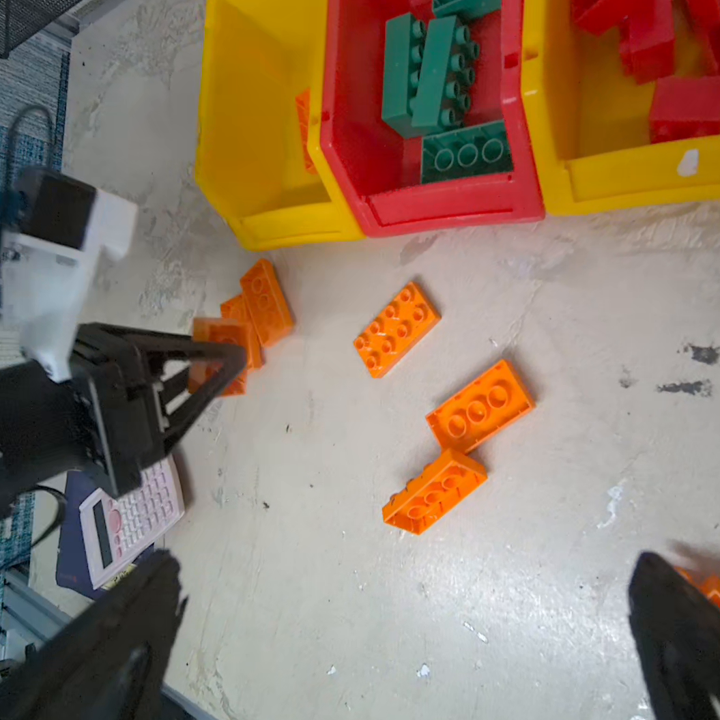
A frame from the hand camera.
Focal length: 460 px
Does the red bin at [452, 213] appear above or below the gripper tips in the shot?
above
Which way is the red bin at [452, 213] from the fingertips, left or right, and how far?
right: 0.031 m
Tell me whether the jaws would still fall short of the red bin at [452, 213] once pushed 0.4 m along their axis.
no
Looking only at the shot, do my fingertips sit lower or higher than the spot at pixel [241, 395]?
lower
